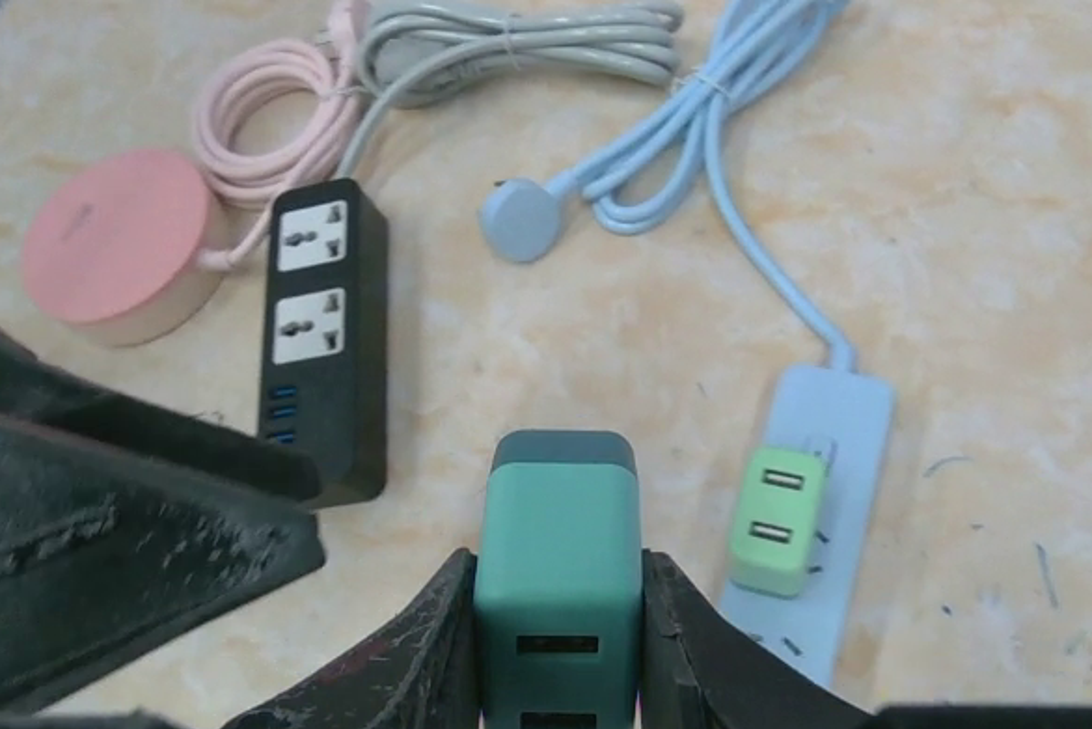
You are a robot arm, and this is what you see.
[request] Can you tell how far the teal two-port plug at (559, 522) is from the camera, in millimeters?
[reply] Around 128 mm
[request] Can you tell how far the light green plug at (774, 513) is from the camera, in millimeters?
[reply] Around 254 mm
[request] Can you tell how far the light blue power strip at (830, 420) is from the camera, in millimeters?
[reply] Around 310 mm
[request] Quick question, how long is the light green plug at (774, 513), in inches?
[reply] Around 1.8 in
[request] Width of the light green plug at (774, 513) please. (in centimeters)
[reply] Around 2.5 cm
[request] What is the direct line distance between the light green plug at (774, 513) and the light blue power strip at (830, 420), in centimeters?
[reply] Around 7.2 cm
